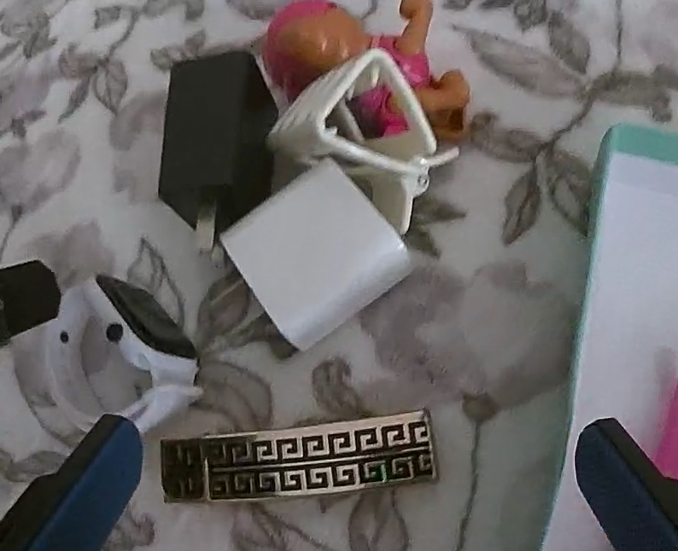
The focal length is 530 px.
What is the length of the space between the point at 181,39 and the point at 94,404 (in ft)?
0.548

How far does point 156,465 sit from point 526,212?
0.477ft

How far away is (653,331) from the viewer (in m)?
0.138

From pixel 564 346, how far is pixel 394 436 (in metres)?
0.058

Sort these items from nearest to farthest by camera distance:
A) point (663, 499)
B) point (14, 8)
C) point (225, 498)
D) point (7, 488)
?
point (663, 499), point (225, 498), point (7, 488), point (14, 8)

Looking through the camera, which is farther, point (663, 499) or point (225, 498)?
point (225, 498)

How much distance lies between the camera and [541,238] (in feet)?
0.520

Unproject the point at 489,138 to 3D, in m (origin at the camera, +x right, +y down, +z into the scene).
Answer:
(0.053, -0.048, 0.175)

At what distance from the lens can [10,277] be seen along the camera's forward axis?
0.126 metres

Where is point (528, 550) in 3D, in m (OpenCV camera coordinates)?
(0.052, 0.078, 0.126)

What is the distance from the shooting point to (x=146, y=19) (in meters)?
0.233

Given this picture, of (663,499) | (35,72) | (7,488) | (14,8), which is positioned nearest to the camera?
(663,499)

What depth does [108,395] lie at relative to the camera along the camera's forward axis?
0.167 meters

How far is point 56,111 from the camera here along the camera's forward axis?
22.8 centimetres

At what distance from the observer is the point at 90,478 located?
0.082 meters

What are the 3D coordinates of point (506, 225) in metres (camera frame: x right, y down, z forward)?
(0.054, -0.016, 0.162)

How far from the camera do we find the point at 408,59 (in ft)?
0.543

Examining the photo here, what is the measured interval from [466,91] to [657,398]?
0.369 feet

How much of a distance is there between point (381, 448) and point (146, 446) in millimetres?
80

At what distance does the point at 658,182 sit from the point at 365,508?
0.137 metres

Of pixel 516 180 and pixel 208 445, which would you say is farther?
pixel 516 180

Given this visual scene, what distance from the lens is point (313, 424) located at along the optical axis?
152mm

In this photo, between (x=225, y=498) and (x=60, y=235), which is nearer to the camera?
(x=225, y=498)
